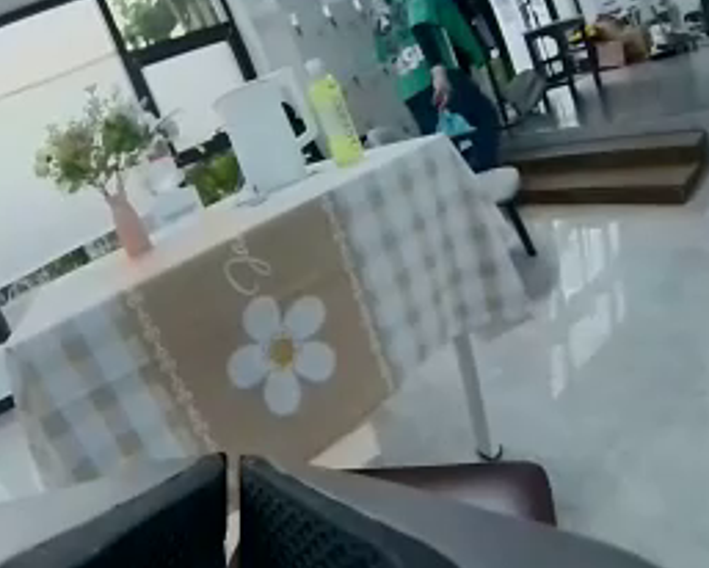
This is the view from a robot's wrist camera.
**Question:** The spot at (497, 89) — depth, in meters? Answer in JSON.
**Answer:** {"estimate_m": 3.68}

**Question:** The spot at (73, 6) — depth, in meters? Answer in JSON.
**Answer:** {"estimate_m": 2.21}

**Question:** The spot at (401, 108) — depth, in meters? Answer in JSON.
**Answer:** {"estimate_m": 3.02}

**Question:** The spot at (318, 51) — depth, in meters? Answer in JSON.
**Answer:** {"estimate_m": 2.59}

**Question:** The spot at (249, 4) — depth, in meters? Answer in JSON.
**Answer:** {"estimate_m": 2.72}

